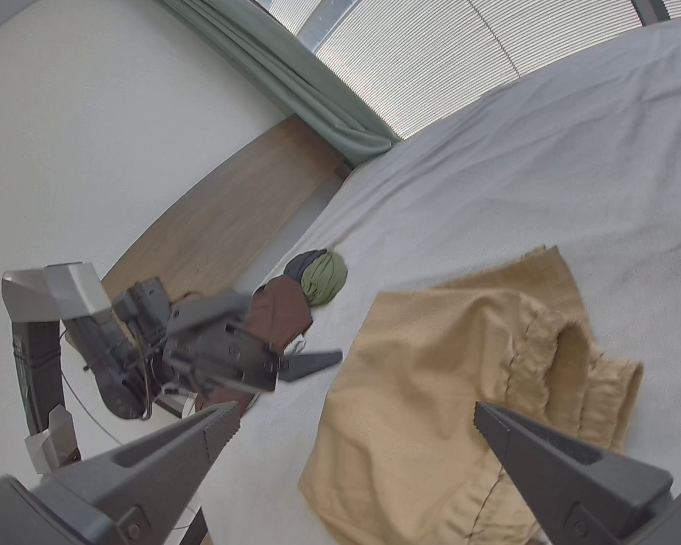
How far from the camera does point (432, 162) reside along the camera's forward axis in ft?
1.965

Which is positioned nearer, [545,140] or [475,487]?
[475,487]

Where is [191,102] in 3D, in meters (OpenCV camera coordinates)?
(-0.739, -0.828, 1.008)

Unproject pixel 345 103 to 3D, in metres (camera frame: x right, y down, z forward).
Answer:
(0.017, -0.825, 1.106)

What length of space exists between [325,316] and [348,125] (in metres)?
1.083

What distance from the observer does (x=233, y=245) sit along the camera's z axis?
3.264 feet

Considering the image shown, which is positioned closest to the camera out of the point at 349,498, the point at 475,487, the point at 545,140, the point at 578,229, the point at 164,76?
the point at 475,487

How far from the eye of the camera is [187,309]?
0.501 feet

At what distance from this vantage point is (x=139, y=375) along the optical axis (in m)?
0.218

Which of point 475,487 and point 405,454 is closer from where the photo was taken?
point 475,487

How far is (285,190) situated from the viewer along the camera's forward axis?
1171mm

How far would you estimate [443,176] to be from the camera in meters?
0.494

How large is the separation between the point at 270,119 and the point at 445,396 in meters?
1.475

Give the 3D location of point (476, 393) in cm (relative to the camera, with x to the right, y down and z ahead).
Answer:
(9.7, 8.7, 15.7)

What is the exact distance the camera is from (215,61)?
109.9cm

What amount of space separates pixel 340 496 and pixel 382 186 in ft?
2.415

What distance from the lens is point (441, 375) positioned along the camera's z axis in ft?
0.639

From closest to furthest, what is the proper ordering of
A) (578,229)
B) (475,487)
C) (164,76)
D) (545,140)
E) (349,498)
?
(475,487) < (349,498) < (578,229) < (545,140) < (164,76)

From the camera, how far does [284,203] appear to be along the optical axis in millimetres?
1155

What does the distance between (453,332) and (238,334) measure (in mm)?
183

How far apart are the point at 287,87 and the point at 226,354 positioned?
1.363m

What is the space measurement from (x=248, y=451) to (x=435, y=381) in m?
0.317

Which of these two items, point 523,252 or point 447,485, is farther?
point 523,252
